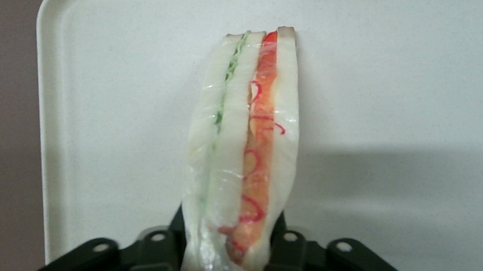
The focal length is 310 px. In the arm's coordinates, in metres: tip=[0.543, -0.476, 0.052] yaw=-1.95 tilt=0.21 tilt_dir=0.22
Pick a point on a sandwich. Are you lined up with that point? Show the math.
Sandwich: pixel (247, 149)
Where the gripper would land: (233, 211)
Offset right in the picture ≈ 0.012 m
Offset up in the picture ≈ 0.037 m
Picture right, in the arm's axes = (cos(yaw), sin(yaw)) = (cos(-1.95), sin(-1.95)) = (-0.370, -0.929)
Picture up, in the arm's axes = (-sin(yaw), cos(yaw)) = (0.929, -0.370)
Move = offset right * picture right + offset up * picture up = 0.012 * (-0.370, -0.929) + 0.037 * (0.929, -0.370) = (0.030, -0.025) m
New position = tip + move = (0.543, -0.476) + (0.030, -0.025) = (0.573, -0.501) m
Distance to move = sqrt(0.030^2 + (-0.025)^2) = 0.039 m
Lined up (within 0.02 m)? 0.039 >= 0.02, so no
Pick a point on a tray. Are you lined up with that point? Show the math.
Tray: pixel (398, 77)
Where the gripper would land: (233, 211)
Offset right in the picture ≈ 0.100 m
Offset up in the picture ≈ 0.074 m
Picture right, in the arm's axes = (cos(yaw), sin(yaw)) = (cos(-1.95), sin(-1.95)) = (-0.370, -0.929)
Picture up, in the arm's axes = (-sin(yaw), cos(yaw)) = (0.929, -0.370)
Move = offset right * picture right + offset up * picture up = 0.100 * (-0.370, -0.929) + 0.074 * (0.929, -0.370) = (0.032, -0.120) m
New position = tip + move = (0.543, -0.476) + (0.032, -0.120) = (0.575, -0.596) m
Distance to move = sqrt(0.032^2 + (-0.120)^2) = 0.124 m
Lined up (within 0.02 m)? 0.124 >= 0.02, so no
